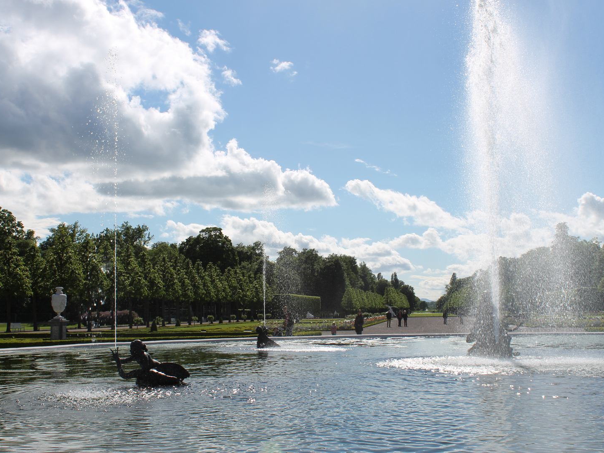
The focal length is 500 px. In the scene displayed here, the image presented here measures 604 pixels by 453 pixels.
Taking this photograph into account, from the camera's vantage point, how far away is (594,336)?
34302 mm

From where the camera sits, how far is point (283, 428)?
9.41 m

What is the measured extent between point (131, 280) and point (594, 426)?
165 ft

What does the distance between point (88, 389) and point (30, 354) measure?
574 inches

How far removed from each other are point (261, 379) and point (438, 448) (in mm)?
8226

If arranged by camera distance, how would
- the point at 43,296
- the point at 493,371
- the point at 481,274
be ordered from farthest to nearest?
the point at 43,296 → the point at 481,274 → the point at 493,371

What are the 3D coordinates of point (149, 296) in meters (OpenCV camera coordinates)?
(-17.41, 7.99, 56.81)

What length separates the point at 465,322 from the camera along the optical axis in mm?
62768

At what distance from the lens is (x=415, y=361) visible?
19242mm

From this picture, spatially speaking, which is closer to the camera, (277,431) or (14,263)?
(277,431)

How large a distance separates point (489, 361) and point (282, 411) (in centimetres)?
1104

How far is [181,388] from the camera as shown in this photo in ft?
46.0

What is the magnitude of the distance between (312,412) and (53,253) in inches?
1859

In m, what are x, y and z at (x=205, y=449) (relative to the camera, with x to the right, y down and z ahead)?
(-1.57, 3.62, 8.09)

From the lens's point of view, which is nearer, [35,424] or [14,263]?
[35,424]

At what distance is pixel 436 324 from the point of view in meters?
57.8

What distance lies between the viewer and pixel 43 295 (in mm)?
52952

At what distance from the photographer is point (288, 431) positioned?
9.12 meters

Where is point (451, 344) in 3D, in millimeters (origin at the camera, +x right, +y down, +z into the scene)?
(8206, 6507, 27207)

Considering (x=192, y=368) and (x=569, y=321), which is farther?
(x=569, y=321)

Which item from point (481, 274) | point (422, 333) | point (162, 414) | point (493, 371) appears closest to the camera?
point (162, 414)

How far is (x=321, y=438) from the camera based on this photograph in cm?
865

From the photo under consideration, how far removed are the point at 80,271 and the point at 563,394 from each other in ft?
153
